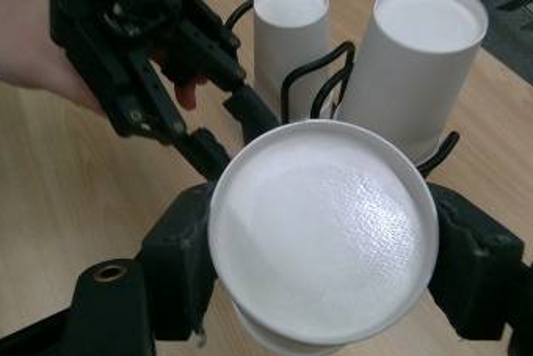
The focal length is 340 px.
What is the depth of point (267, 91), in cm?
28.8
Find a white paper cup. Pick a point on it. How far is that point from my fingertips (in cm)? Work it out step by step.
Where the fingertips would meet: at (314, 207), depth ≈ 11.2 cm
White paper cup: at (323, 225), depth ≈ 7.9 cm
Ahead = object depth − fingertip depth = 7.9 − 11.2 = -3.3 cm
Right of the fingertips ≈ -0.1 cm
Down from the fingertips ≈ 0.2 cm
Total distance = √(ahead² + right² + down²) = √((-3.3)² + (-0.1)² + 0.2²) = 3.3 cm
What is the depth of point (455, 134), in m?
0.213
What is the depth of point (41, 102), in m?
0.404
